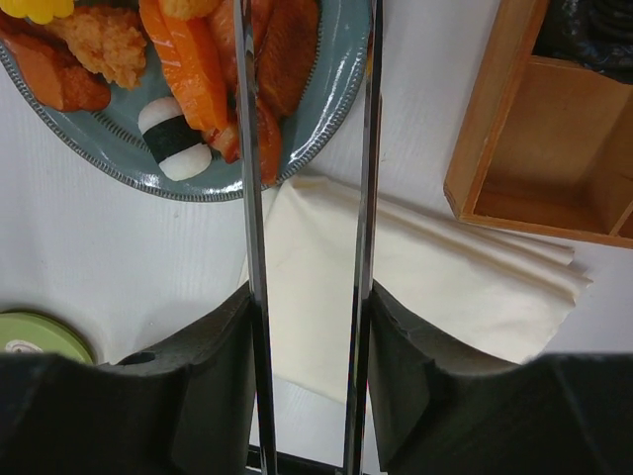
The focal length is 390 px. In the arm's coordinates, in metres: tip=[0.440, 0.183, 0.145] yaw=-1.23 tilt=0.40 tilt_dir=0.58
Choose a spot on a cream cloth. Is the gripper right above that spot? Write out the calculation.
Cream cloth: at (499, 291)
Going straight down, the gripper lands at: (331, 171)
Gap right in the picture ≈ 0.122 m
Gap up in the picture ≈ -0.075 m
Picture right, in the arm's axes = (cos(yaw), sin(yaw)) = (cos(-1.23), sin(-1.23)) = (0.334, -0.942)
Picture up, in the arm's axes = (-sin(yaw), cos(yaw)) = (0.942, 0.334)
Move = gap right × picture right + gap up × picture up = 0.122 × (0.334, -0.942) + (-0.075) × (0.942, 0.334) = (-0.030, -0.140) m
New position = tip + move = (0.440, 0.183) + (-0.030, -0.140) = (0.410, 0.043) m
Length of the move = √((-0.030)² + (-0.140)²) = 0.143 m
Lined up (within 0.02 m)? 0.143 ≥ 0.02, so no
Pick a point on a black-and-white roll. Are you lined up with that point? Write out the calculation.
Black-and-white roll: at (181, 153)
Going straight down, the gripper lands at: (331, 171)
Gap right in the picture ≈ -0.087 m
Gap up in the picture ≈ 0.020 m
Picture right, in the arm's axes = (cos(yaw), sin(yaw)) = (cos(-1.23), sin(-1.23)) = (0.334, -0.942)
Picture up, in the arm's axes = (-sin(yaw), cos(yaw)) = (0.942, 0.334)
Move = gap right × picture right + gap up × picture up = -0.087 × (0.334, -0.942) + 0.020 × (0.942, 0.334) = (-0.010, 0.089) m
New position = tip + move = (0.440, 0.183) + (-0.010, 0.089) = (0.430, 0.272) m
Length of the move = √((-0.010)² + 0.089²) = 0.090 m
Lined up (within 0.02 m)? 0.090 ≥ 0.02, so no
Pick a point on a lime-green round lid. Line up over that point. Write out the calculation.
Lime-green round lid: at (25, 332)
Going straight down, the gripper lands at: (331, 171)
Gap right in the picture ≈ -0.288 m
Gap up in the picture ≈ -0.168 m
Picture right, in the arm's axes = (cos(yaw), sin(yaw)) = (cos(-1.23), sin(-1.23)) = (0.334, -0.942)
Picture up, in the arm's axes = (-sin(yaw), cos(yaw)) = (0.942, 0.334)
Move = gap right × picture right + gap up × picture up = -0.288 × (0.334, -0.942) + (-0.168) × (0.942, 0.334) = (-0.254, 0.215) m
New position = tip + move = (0.440, 0.183) + (-0.254, 0.215) = (0.186, 0.398) m
Length of the move = √((-0.254)² + 0.215²) = 0.333 m
Lined up already (within 0.02 m)? 0.333 ≥ 0.02, so no
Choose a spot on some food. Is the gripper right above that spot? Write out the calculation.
Food: at (60, 83)
Going straight down, the gripper lands at: (331, 171)
Gap right in the picture ≈ -0.150 m
Gap up in the picture ≈ 0.059 m
Picture right, in the arm's axes = (cos(yaw), sin(yaw)) = (cos(-1.23), sin(-1.23)) = (0.334, -0.942)
Picture up, in the arm's axes = (-sin(yaw), cos(yaw)) = (0.942, 0.334)
Move = gap right × picture right + gap up × picture up = -0.150 × (0.334, -0.942) + 0.059 × (0.942, 0.334) = (0.005, 0.161) m
New position = tip + move = (0.440, 0.183) + (0.005, 0.161) = (0.445, 0.344) m
Length of the move = √(0.005² + 0.161²) = 0.161 m
Lined up (within 0.02 m)? 0.161 ≥ 0.02, so no
